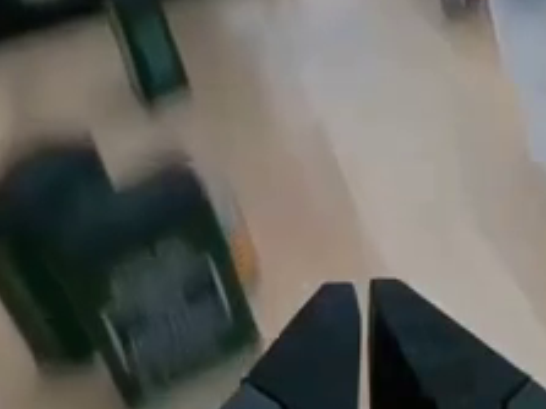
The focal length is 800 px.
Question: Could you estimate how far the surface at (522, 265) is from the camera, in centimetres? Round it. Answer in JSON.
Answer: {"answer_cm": 31}

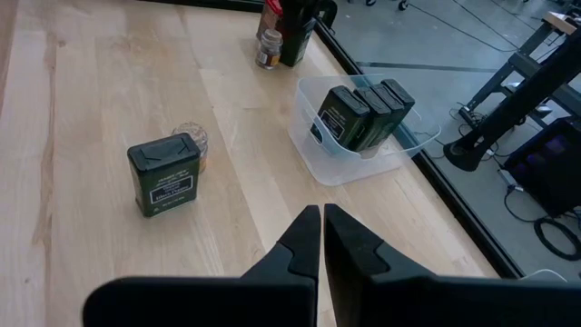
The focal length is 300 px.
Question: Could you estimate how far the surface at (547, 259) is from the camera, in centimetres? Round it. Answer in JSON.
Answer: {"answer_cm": 173}

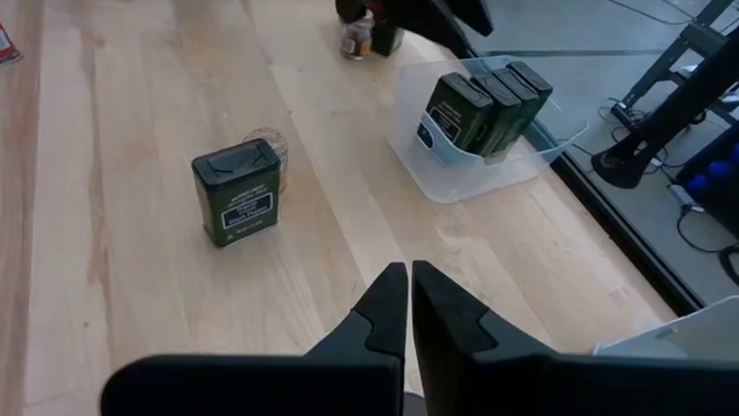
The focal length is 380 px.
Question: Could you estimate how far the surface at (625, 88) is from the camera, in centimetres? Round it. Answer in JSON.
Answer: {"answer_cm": 263}

